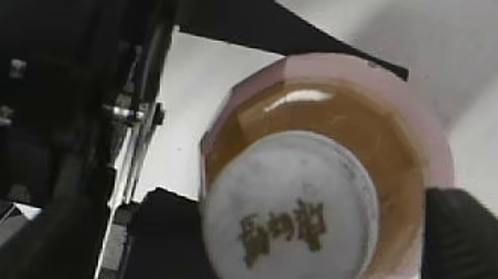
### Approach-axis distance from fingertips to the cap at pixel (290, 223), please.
0.3 in

